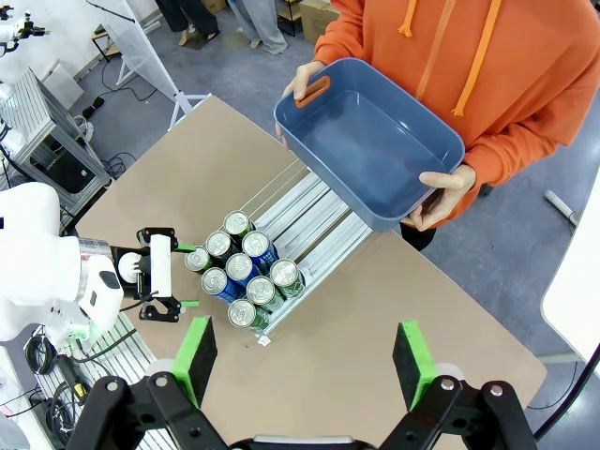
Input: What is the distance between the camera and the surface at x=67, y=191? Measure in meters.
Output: About 1.73 meters.
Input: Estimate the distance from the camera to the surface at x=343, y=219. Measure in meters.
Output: About 0.76 meters.
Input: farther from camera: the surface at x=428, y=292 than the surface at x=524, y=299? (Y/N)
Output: N.
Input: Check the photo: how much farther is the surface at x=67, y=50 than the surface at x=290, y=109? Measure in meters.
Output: About 1.62 meters.
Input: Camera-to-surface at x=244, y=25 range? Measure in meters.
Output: About 2.04 meters.
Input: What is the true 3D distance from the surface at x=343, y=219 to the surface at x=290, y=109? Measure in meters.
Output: About 0.29 meters.
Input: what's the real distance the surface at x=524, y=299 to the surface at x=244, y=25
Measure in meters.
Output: About 2.46 meters.
